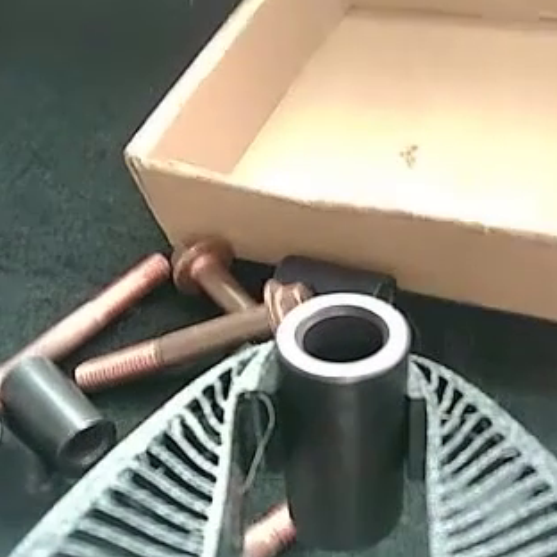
Q: Give the depth of the dark metal sleeve relative to the camera. In centimeters, please. Use a full sentence.
A: In this image, the depth of the dark metal sleeve is roughly 11.4 cm.
Q: Guess the length of the dark metal sleeve. In centimeters, please. Use a full sentence.
A: The physical length of the dark metal sleeve comes to roughly 4.2 cm.
Q: I'm about to grab the dark metal sleeve. How wide is it? In centimeters, please. Use a full sentence.
A: A grasp on the dark metal sleeve requires a jaw opening of about 1.9 cm.
Q: Taking depth into account, what's the distance between the dark metal sleeve at pixel [341, 427] and the box at pixel [457, 91]? In centimeters, please. Use a full sentence.
A: A straight line from the dark metal sleeve to the box would be 22.8 cm long.
Q: Depth reading at the box? In centimeters, please. Tell me briefly.
A: The box appears at a camera distance of 32.2 cm.
